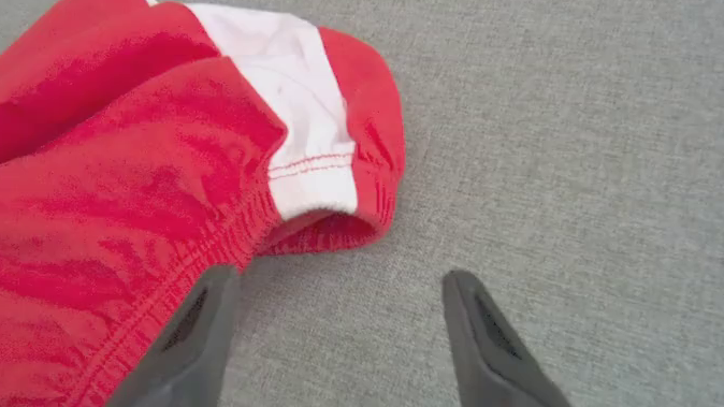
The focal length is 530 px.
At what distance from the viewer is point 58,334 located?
0.456 ft

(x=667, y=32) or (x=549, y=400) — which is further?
(x=667, y=32)

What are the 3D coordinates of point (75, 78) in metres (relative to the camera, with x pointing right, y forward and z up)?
(-0.095, 0.172, 0.042)

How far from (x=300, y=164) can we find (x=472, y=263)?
0.194ft

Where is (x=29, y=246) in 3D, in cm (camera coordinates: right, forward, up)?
(-9.6, 14.6, -1.2)

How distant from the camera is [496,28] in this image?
0.208 metres

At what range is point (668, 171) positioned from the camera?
0.164m

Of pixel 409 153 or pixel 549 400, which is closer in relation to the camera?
pixel 549 400

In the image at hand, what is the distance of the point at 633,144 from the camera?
17.1cm

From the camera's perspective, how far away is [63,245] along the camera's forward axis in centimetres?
14.4

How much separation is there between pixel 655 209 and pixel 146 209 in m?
0.146

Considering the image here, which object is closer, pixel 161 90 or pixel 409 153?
pixel 161 90

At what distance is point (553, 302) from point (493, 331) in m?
0.067

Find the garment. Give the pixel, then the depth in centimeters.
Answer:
(61, 213), 14.9 centimeters

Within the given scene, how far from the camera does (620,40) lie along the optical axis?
195mm

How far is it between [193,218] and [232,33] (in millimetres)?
74

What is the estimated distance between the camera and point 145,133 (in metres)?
0.154

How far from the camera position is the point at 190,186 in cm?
14.5
